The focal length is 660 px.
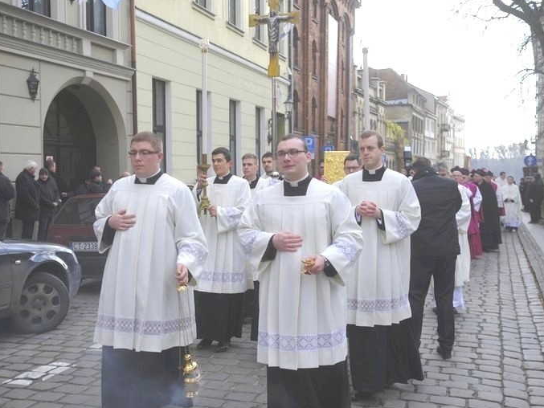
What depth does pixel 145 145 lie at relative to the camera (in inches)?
188

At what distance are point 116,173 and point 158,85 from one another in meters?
3.06

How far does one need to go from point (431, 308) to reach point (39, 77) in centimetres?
901

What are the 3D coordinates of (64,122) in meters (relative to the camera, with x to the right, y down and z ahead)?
(-4.93, -1.94, 15.75)

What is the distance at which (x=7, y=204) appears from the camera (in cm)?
1175

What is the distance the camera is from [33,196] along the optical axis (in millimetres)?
12296

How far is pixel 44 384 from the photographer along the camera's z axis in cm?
581

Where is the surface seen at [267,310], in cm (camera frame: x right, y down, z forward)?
(-3, 71, 443)

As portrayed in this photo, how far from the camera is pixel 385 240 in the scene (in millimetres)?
5504

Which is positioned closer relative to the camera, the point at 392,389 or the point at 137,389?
the point at 137,389

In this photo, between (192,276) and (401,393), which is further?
(401,393)

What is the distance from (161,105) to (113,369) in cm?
1428

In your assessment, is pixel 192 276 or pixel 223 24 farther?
pixel 223 24

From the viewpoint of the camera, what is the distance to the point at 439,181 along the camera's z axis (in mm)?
6540

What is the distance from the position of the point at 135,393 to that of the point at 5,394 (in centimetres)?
153

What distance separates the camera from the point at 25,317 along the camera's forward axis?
7.63 m

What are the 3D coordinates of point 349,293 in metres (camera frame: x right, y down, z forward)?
(0.65, 0.76, 5.56)

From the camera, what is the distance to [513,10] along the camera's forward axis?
20.0 metres

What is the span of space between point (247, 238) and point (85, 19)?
1202 centimetres

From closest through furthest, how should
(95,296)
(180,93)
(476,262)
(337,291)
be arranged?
(337,291), (95,296), (476,262), (180,93)

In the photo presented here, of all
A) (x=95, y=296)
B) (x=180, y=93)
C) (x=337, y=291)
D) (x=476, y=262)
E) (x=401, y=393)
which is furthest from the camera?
(x=180, y=93)

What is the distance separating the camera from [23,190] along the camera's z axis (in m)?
12.2

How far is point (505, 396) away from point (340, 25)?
37722mm
